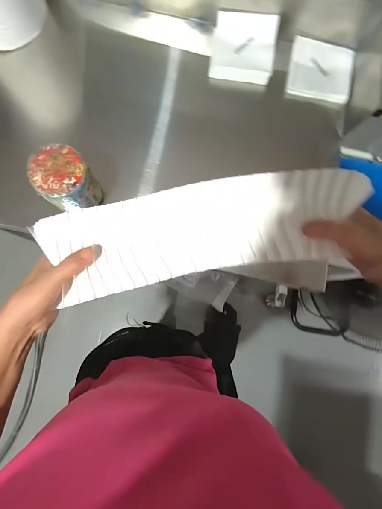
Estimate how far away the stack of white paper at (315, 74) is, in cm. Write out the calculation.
Opposite edges: (289, 64), (351, 77)
Actual span ~ 13.0 cm
Apparent span = sqrt((351 - 289)**2 + (77 - 64)**2) = 63 px
Focal length ~ 270 px
Depth = focal length * actual span / apparent span = 270 * 13.0 / 63 = 55.7 cm
